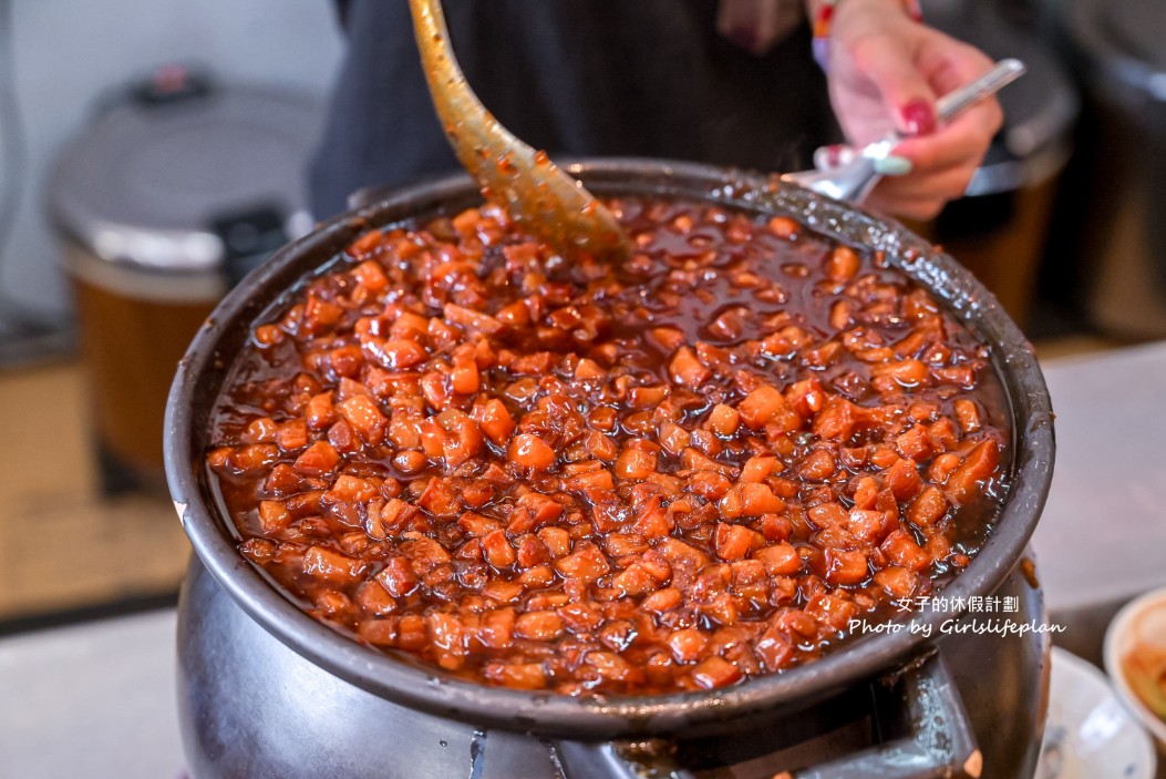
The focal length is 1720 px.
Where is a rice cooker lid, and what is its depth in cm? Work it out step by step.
Pixel: (188, 174)
Opposite edges: (48, 204), (313, 143)
Apparent size = sqrt((313 - 48)**2 + (204 - 143)**2) = 272 px
True size ~ 38.0 cm
Distance = focal length * true size / apparent size = 1720 * 38.0 / 272 = 240.3 cm
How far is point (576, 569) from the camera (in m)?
1.185
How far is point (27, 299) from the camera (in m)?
2.955
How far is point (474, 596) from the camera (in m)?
1.174
